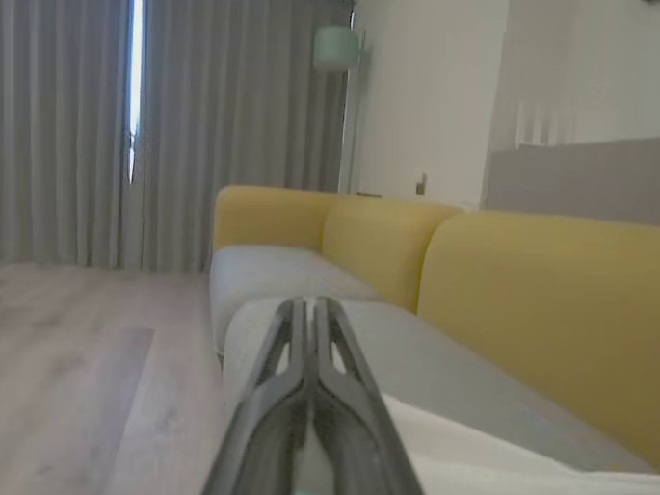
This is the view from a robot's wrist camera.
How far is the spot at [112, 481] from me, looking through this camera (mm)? I'd say 991 mm.
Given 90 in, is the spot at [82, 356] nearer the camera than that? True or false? True.
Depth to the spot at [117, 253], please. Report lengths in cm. I'd say 322.3 cm.
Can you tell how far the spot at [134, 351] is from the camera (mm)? It's 1752 mm away.
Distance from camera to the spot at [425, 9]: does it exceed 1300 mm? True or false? True.
